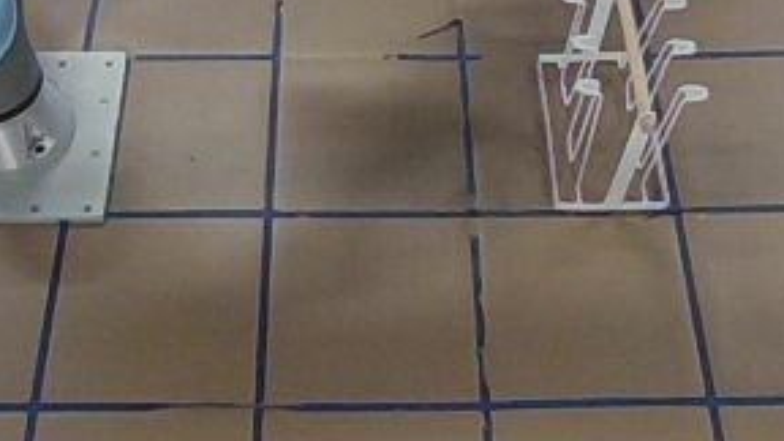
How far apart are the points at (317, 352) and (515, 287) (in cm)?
23.6
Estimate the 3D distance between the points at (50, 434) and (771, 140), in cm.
90.9
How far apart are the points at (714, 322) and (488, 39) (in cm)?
46.8
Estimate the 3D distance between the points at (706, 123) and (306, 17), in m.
0.534
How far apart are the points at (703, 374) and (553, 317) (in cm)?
16.9
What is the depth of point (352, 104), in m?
1.264
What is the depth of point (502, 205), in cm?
118.5
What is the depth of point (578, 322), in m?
1.113
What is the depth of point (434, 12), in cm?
134.4
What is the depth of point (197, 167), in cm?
122.0
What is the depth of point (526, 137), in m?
1.237
